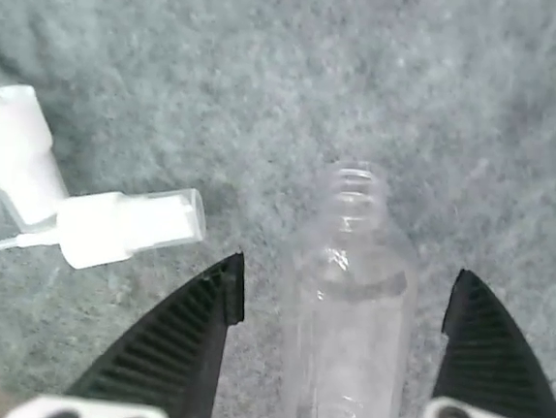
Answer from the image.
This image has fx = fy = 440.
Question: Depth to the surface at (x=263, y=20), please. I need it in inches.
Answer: About 5.3in.

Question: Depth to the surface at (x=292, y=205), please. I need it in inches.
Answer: About 6.1in.

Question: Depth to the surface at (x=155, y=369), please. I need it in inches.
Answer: About 3.5in.

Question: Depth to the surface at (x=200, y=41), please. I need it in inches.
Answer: About 5.3in.

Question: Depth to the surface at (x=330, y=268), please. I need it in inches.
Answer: About 6.4in.

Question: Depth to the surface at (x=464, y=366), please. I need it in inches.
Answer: About 3.5in.

